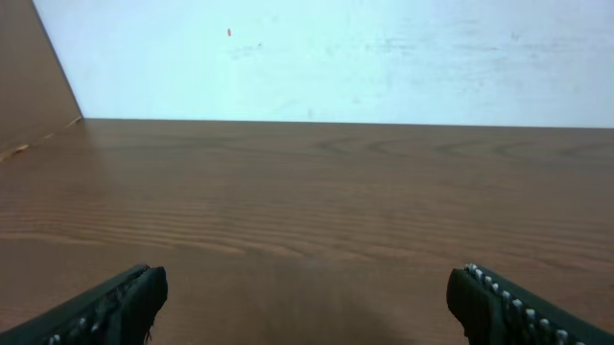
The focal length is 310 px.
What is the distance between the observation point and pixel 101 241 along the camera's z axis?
13.52 inches

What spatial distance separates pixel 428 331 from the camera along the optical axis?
0.250 metres

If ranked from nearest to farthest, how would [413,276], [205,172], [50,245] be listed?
1. [413,276]
2. [50,245]
3. [205,172]

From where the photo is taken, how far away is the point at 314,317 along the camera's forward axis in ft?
0.860

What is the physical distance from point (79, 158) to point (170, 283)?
1.147ft

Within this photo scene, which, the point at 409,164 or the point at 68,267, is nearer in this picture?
the point at 68,267

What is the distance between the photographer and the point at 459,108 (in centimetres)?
57.7

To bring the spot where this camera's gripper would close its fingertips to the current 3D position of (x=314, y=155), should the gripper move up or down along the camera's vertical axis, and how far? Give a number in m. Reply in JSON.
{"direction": "up", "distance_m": 0.061}

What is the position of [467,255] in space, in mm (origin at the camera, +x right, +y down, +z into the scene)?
(162, 84, 317)

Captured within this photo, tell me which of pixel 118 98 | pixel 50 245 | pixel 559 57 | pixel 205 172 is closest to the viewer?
pixel 50 245

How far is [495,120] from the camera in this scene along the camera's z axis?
1.915 ft

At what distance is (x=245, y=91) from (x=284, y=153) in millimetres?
172

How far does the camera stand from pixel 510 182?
1.405 feet

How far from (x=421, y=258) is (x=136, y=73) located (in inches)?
23.42

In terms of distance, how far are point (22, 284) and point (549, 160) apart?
2.240 feet

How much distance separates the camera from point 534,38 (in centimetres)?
50.9

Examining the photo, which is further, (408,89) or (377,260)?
(408,89)

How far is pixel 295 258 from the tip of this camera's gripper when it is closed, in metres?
0.230

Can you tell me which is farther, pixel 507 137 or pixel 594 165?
pixel 507 137

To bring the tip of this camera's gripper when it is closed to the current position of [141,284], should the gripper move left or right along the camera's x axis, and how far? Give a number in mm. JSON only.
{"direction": "left", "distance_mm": 45}

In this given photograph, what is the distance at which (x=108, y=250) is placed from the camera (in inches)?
13.01

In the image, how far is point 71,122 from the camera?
629mm

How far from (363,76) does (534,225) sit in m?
0.353

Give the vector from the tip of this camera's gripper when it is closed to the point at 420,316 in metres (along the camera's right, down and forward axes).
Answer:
(0.095, 0.087, 0.165)

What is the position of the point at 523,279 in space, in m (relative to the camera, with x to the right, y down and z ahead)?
(0.202, 0.100, 0.291)

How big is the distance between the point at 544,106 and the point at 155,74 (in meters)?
0.726

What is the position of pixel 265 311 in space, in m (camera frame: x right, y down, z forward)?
(-0.038, 0.120, 0.267)
